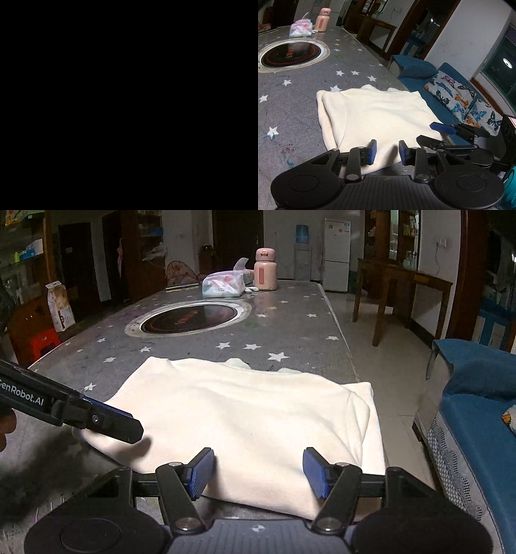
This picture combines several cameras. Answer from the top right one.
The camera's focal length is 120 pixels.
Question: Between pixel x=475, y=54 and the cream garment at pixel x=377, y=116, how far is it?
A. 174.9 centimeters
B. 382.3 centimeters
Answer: A.

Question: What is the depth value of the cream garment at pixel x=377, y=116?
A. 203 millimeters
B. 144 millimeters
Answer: A.

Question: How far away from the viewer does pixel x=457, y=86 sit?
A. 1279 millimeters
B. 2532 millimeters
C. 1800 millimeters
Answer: A.

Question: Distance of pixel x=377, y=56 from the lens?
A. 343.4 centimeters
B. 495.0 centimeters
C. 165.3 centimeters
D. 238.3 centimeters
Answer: D.

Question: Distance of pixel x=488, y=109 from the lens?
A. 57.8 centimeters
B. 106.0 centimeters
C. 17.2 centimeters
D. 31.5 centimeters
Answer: B.

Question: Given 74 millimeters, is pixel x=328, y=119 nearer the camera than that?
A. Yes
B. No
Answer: B.

